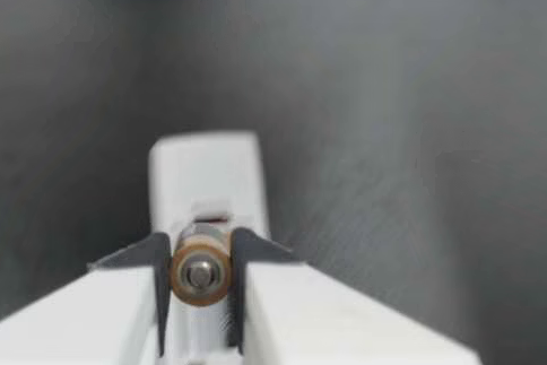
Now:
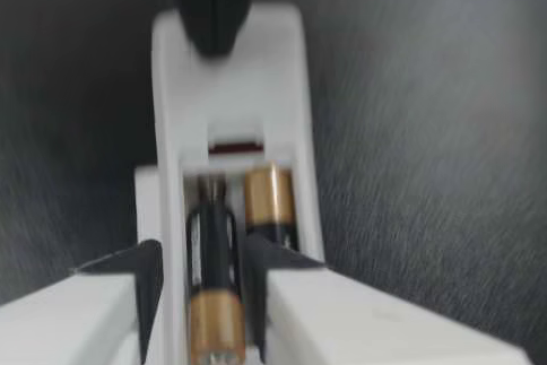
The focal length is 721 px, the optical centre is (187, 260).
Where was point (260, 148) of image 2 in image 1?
[227, 220]
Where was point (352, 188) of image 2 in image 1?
[300, 253]
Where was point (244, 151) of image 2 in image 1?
[217, 222]
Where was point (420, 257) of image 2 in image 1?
hidden
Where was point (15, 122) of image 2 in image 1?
[51, 215]
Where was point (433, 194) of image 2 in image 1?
[360, 256]
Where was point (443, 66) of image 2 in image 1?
[363, 170]
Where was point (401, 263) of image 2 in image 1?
hidden
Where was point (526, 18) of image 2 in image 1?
[421, 138]
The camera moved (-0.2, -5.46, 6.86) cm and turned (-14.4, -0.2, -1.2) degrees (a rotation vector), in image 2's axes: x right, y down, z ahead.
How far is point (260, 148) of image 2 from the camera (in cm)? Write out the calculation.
Match in image 1: (227, 220)
Lens distortion: small
Corrected for the turn = (227, 220) rotated by (14.4, 0.2, 1.2) degrees = (234, 33)
Shift in y = 33 - 148 = -115 px
Pixels from centre = 33 - 260 = -227 px
Depth = (focal length · move down - pixels from centre · move ahead) / shift = (721 · (-5.46) - (-227) · 6.86) / (-115) = (-3936.66 - (-1557.22)) / (-115) = -2379.44 / (-115) = 20.7 cm
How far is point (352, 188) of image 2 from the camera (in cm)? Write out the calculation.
Match in image 1: (300, 253)
Lens distortion: small
Corrected for the turn = (300, 253) rotated by (14.4, 0.2, 1.2) degrees = (309, 70)
Shift in y = 70 - 188 = -118 px
Pixels from centre = 70 - 260 = -190 px
Depth = (focal length · move down - pixels from centre · move ahead) / shift = (721 · (-5.46) - (-190) · 6.86) / (-118) = (-3936.66 - (-1303.4)) / (-118) = -2633.26 / (-118) = 22.3 cm
